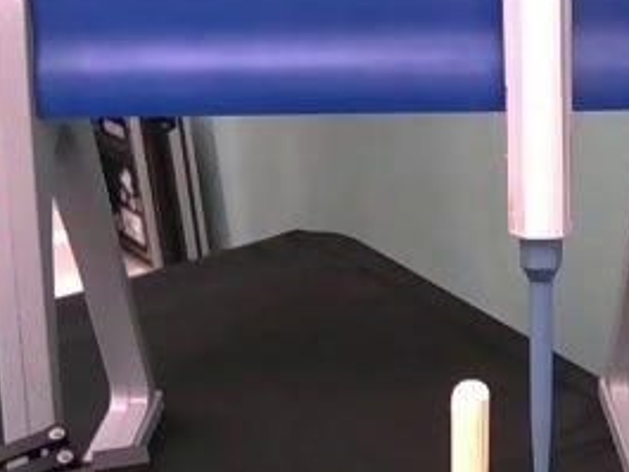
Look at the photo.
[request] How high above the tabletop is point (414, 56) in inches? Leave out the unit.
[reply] 8.9
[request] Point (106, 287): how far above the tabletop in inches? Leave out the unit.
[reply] 3.7
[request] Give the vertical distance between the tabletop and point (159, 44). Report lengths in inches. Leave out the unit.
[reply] 9.1
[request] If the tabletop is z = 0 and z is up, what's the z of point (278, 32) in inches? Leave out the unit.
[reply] 9.3
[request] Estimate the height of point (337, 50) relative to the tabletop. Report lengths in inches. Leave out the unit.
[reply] 9.0
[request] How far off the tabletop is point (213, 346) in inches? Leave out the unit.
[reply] 0.0
